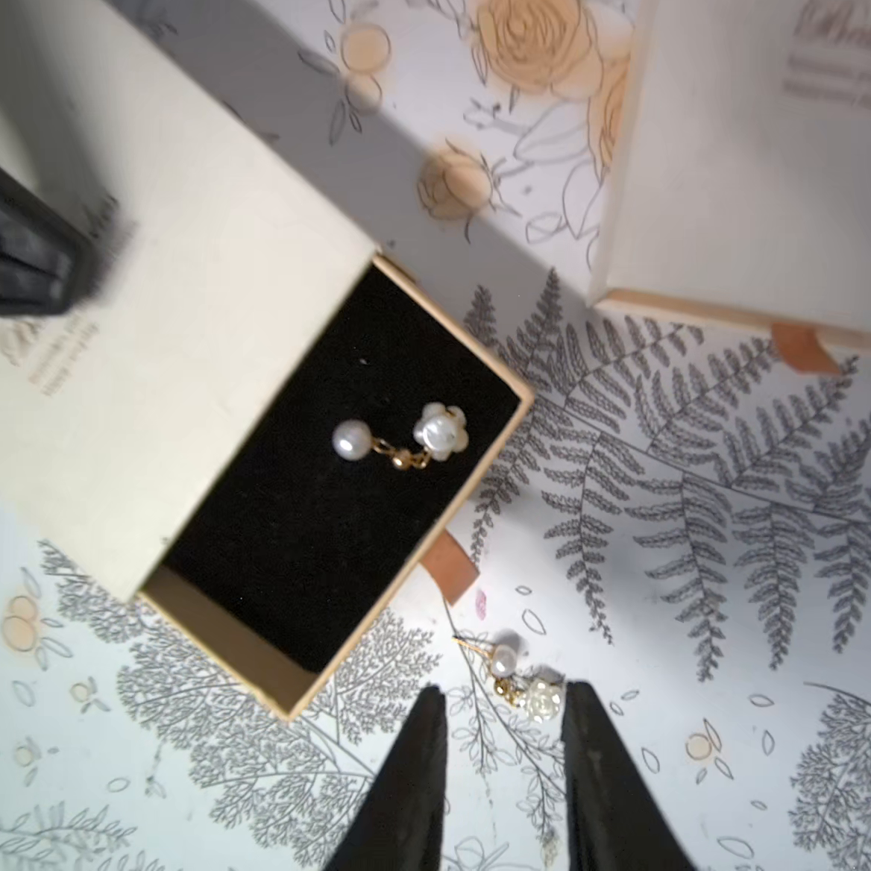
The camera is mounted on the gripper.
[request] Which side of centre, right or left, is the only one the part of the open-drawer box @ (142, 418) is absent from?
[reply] right
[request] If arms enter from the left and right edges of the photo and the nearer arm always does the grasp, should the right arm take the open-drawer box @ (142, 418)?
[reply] no
